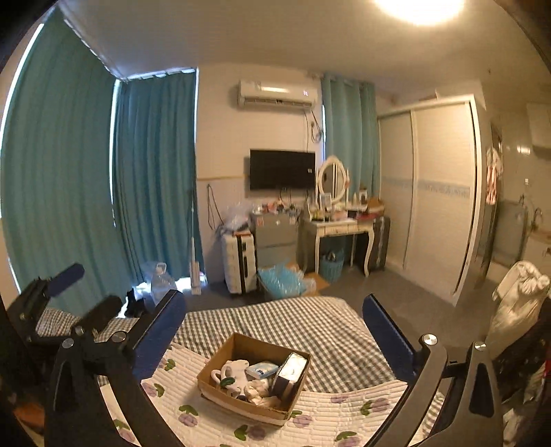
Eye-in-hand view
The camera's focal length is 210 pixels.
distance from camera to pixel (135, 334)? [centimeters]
Maybe 6.6 cm.
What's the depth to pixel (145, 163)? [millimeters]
The depth is 1835 mm.
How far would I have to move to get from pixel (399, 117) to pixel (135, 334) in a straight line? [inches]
Estimated: 111.6 in.
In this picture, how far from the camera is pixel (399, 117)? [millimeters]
Roughly 1969 mm from the viewpoint.
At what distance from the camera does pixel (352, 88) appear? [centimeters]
The camera is 215.8 cm from pixel (352, 88).
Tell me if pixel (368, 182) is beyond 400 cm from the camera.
no
